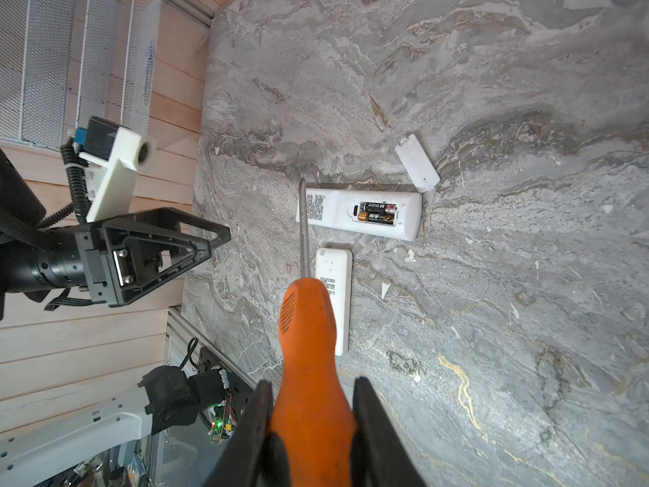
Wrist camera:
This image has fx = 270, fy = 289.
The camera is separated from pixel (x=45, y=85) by 45.7 centimetres.
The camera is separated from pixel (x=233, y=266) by 54.3 centimetres.
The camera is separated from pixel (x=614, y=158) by 21.6 centimetres.
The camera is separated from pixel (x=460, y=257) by 28.0 centimetres.
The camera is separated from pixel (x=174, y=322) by 72.0 centimetres.
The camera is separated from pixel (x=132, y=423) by 38.9 centimetres.
